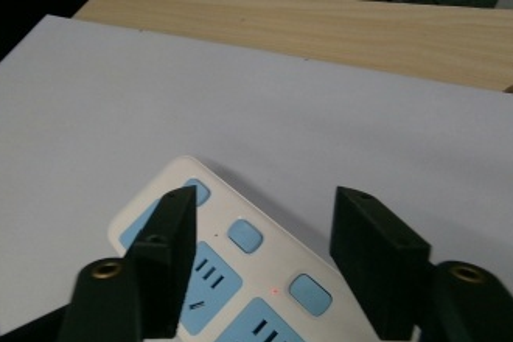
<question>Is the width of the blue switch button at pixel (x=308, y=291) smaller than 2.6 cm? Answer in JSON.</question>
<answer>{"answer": true}</answer>
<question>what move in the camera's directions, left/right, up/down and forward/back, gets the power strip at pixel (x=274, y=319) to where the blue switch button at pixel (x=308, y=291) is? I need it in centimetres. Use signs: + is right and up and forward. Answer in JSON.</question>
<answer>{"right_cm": 1.5, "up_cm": 1.2, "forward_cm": 0.1}</answer>
